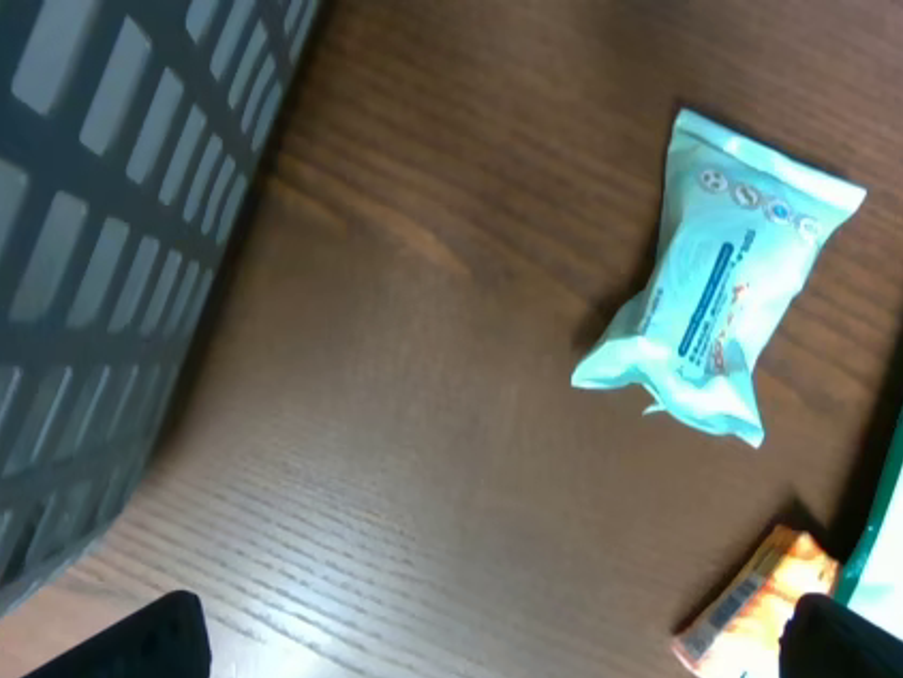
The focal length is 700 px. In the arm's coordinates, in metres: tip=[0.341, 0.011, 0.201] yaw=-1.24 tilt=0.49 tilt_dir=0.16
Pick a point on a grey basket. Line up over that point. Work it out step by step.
Grey basket: pixel (35, 131)
Where the gripper would land: (444, 476)
Gap right in the picture ≈ -0.074 m
Gap up in the picture ≈ 0.076 m
Picture right, in the arm's axes = (cos(yaw), sin(yaw)) = (cos(-1.24), sin(-1.24)) = (0.325, -0.946)
Picture up, in the arm's axes = (-sin(yaw), cos(yaw)) = (0.946, 0.325)
Move = gap right * picture right + gap up * picture up = -0.074 * (0.325, -0.946) + 0.076 * (0.946, 0.325) = (0.048, 0.095) m
New position = tip + move = (0.341, 0.011) + (0.048, 0.095) = (0.389, 0.106) m
Length of the move = sqrt(0.048^2 + 0.095^2) = 0.106 m
Lined up before the move (within 0.02 m)? 0.106 >= 0.02, so no
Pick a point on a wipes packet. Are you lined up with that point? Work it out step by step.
Wipes packet: pixel (756, 206)
Where the gripper would land: (444, 476)
Gap right in the picture ≈ 0.126 m
Gap up in the picture ≈ 0.113 m
Picture right, in the arm's axes = (cos(yaw), sin(yaw)) = (cos(-1.24), sin(-1.24)) = (0.325, -0.946)
Picture up, in the arm's axes = (-sin(yaw), cos(yaw)) = (0.946, 0.325)
Move = gap right * picture right + gap up * picture up = 0.126 * (0.325, -0.946) + 0.113 * (0.946, 0.325) = (0.148, -0.082) m
New position = tip + move = (0.341, 0.011) + (0.148, -0.082) = (0.489, -0.071) m
Length of the move = sqrt(0.148^2 + (-0.082)^2) = 0.169 m
Lined up (within 0.02 m)? 0.169 >= 0.02, so no
